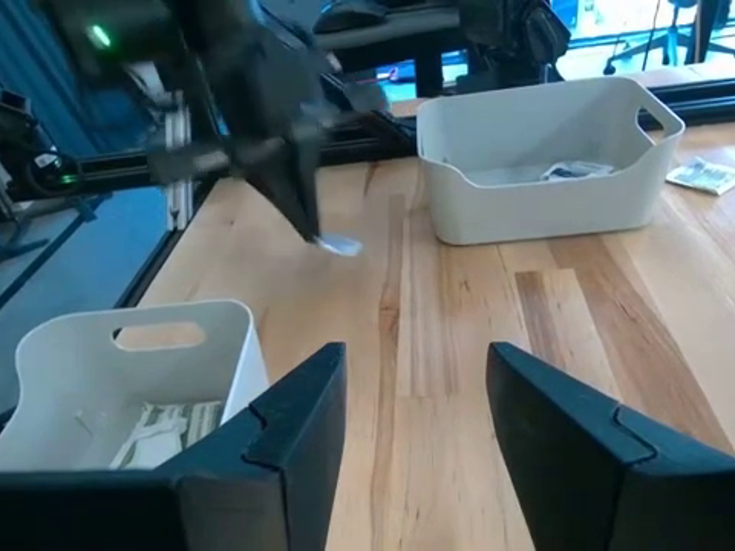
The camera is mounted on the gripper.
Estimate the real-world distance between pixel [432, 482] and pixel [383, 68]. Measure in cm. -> Best guess: 72.0 cm.
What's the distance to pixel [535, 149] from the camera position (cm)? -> Roughly 48.7 cm from the viewpoint.
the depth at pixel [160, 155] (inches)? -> The depth is 13.3 in.
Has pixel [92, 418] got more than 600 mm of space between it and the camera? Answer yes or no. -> No
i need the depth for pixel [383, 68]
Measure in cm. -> It's roughly 82.0 cm from the lens.
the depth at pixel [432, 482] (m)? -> Somewhere near 0.261 m.
